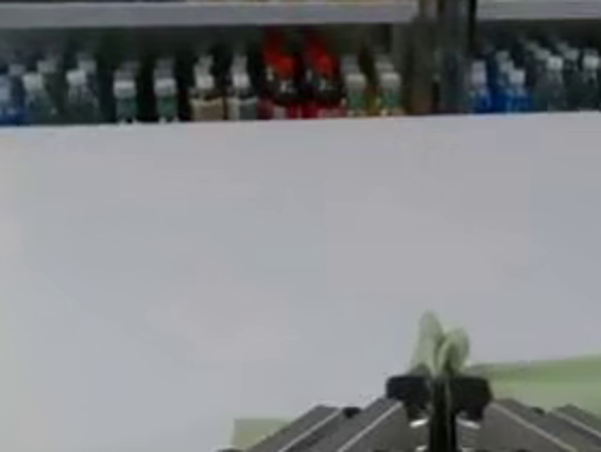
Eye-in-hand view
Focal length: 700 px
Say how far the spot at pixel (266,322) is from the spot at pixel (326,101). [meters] I get 1.088 m.
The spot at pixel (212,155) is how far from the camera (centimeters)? 51.4 cm or so.
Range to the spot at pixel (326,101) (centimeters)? I'd estimate 138.9 cm.
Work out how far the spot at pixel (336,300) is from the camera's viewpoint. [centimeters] I'd say 35.6 cm.
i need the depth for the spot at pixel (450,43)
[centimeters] It's 125.1 cm away.
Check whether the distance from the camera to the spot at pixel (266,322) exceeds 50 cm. no
